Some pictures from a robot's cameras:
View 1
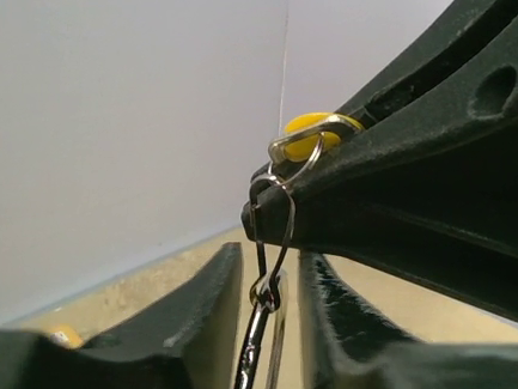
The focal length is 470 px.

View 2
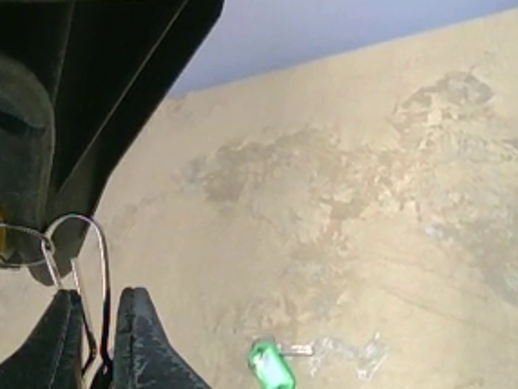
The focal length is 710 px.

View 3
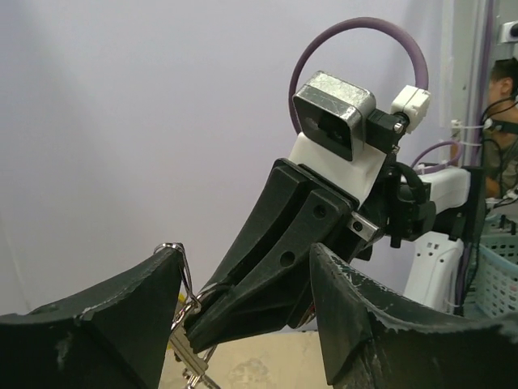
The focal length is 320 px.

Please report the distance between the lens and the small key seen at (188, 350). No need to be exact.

17cm

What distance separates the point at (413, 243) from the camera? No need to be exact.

75cm

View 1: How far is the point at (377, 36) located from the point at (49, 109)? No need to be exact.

47cm

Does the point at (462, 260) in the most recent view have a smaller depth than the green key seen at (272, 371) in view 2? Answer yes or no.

No

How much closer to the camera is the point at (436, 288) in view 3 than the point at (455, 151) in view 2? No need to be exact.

12cm

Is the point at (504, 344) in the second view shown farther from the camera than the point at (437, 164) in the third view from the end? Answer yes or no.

Yes

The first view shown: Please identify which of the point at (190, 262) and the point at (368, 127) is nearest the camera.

The point at (368, 127)

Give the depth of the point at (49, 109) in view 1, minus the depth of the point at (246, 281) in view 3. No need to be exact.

39cm

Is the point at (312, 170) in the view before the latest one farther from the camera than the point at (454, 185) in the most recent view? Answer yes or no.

Yes

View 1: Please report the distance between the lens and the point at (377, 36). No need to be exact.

69cm

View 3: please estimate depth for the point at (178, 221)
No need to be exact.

71cm

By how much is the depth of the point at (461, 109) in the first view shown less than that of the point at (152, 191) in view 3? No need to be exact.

62cm

